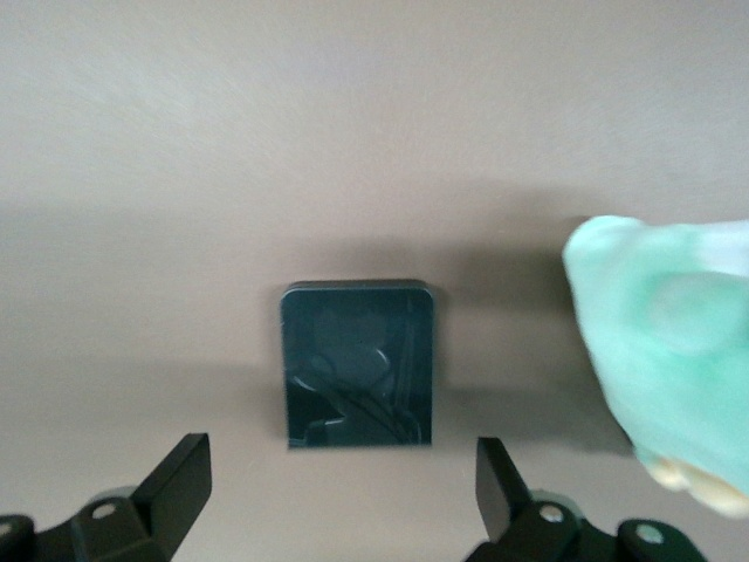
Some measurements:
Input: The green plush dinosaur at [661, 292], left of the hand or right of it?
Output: Right
